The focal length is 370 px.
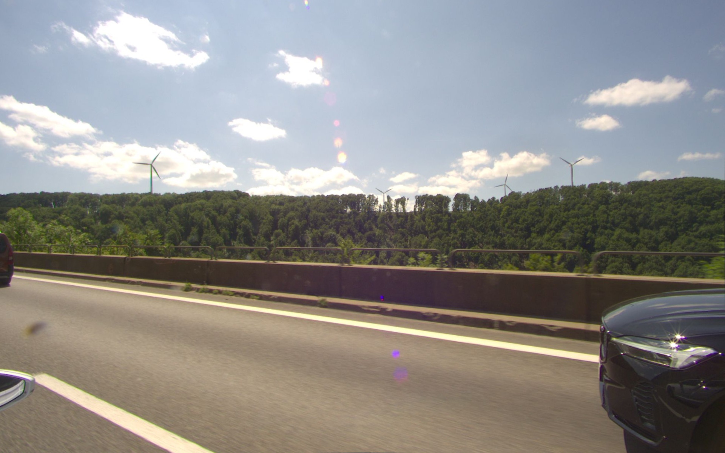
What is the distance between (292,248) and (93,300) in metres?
4.98

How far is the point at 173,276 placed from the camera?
486 inches

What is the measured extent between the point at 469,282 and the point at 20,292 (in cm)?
1230

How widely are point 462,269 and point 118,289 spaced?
10062 millimetres

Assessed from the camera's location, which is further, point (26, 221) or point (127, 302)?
point (26, 221)

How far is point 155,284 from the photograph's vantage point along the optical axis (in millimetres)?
11735

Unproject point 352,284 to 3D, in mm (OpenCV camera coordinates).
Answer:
(-232, 1140, 8533)

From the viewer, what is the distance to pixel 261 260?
1080cm

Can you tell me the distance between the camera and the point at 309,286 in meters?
9.20

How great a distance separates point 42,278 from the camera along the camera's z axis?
1411cm

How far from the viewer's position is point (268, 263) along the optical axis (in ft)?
32.8

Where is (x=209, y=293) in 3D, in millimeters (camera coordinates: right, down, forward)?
(-4207, 1572, 10176)

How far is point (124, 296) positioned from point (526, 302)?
32.3 ft

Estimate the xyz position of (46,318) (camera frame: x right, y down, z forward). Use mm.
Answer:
(-6056, 1561, 7101)

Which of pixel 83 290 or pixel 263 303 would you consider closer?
pixel 263 303

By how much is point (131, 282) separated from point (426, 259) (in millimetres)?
10496

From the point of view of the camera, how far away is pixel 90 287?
457 inches

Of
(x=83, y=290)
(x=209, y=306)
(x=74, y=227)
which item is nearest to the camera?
(x=209, y=306)

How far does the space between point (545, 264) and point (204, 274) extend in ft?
37.7

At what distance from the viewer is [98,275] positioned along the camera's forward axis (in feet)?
46.1

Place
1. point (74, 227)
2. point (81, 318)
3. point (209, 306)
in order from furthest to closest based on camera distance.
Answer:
point (74, 227) > point (209, 306) > point (81, 318)

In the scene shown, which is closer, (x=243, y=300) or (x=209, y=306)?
(x=209, y=306)

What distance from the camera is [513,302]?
667 cm
